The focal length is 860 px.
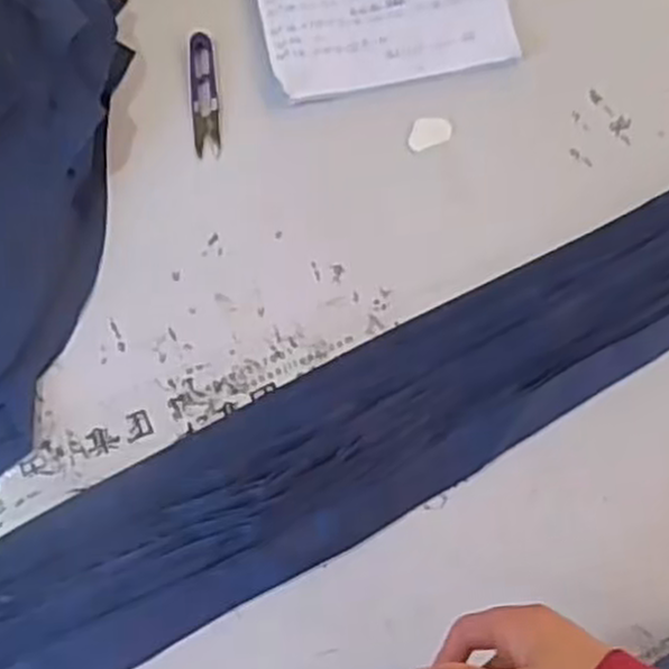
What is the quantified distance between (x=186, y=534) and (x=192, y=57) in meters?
0.40

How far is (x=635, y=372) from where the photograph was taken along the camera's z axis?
683mm

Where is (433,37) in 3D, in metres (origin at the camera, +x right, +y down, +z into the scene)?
(0.084, -0.247, 0.769)

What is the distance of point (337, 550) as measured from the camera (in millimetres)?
627

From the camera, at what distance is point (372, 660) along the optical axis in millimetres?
631

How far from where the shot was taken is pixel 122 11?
774 millimetres

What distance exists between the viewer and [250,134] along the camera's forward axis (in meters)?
0.74

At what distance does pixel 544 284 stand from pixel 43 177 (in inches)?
15.65

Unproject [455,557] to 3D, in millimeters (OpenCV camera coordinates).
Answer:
(93, 173, 648)

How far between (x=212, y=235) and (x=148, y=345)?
0.346ft

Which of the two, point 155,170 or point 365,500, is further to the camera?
point 155,170

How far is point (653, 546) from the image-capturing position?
2.161 feet

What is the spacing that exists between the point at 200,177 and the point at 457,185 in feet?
0.70

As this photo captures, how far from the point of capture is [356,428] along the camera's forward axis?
650 mm

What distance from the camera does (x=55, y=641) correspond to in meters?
0.61

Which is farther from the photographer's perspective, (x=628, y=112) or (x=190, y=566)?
(x=628, y=112)

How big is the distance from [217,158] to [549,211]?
279 mm

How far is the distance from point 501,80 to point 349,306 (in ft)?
0.78

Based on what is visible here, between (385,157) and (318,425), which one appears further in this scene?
(385,157)

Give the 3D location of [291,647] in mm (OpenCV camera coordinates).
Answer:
(-34, 241, 636)

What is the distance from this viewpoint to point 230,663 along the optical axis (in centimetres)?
62.8
